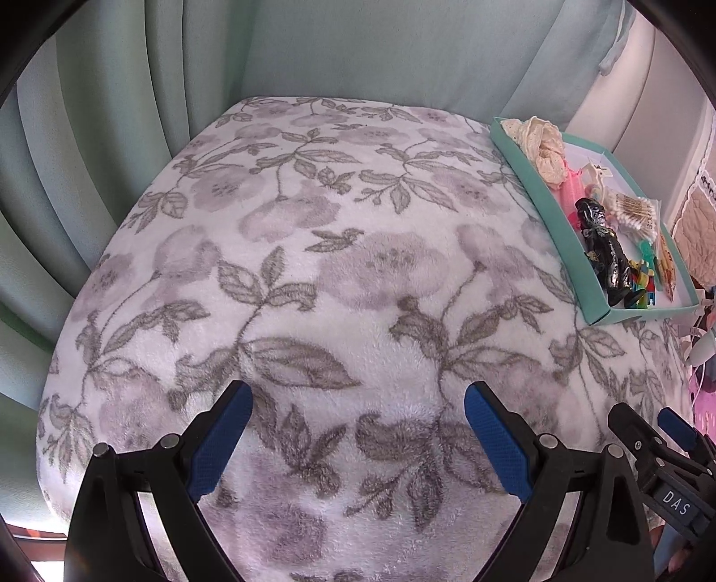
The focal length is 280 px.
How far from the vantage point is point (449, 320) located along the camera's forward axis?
14.8 centimetres

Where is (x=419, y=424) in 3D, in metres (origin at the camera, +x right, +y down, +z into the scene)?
(0.030, 0.054, 0.118)

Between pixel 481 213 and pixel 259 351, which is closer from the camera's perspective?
pixel 259 351

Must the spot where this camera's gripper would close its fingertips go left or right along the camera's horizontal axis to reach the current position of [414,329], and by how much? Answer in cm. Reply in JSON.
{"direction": "right", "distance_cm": 3.1}

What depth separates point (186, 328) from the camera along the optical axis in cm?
13.2

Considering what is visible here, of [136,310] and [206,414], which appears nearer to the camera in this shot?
[206,414]

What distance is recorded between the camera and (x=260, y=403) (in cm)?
11.8

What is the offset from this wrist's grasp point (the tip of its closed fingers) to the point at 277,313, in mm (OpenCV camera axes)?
(-42, -32, 12)

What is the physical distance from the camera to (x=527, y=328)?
148mm

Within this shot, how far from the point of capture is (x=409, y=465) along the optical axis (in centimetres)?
10.7

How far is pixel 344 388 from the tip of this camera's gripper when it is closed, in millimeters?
8

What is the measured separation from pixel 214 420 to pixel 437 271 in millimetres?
144

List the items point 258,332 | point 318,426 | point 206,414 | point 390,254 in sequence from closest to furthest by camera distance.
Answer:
point 206,414 → point 318,426 → point 258,332 → point 390,254

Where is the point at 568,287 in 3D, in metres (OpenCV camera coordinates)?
(0.168, -0.016, 0.171)

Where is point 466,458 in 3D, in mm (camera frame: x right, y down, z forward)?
(52, 71, 109)

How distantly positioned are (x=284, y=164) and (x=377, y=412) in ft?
0.71

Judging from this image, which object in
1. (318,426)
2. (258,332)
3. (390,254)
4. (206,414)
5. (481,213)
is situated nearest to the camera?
(206,414)

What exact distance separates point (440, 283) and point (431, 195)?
0.09m

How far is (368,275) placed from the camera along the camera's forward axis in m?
0.16

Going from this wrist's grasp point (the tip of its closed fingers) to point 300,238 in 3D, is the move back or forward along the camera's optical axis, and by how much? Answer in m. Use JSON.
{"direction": "forward", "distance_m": 0.041}

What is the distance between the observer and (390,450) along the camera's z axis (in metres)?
0.11

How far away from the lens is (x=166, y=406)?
0.11 m

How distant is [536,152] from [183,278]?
33.9cm

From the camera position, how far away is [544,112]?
26.8 centimetres

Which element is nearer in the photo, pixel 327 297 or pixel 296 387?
pixel 296 387

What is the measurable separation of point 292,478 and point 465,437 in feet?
0.27

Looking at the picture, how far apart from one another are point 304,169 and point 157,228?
5.33 inches
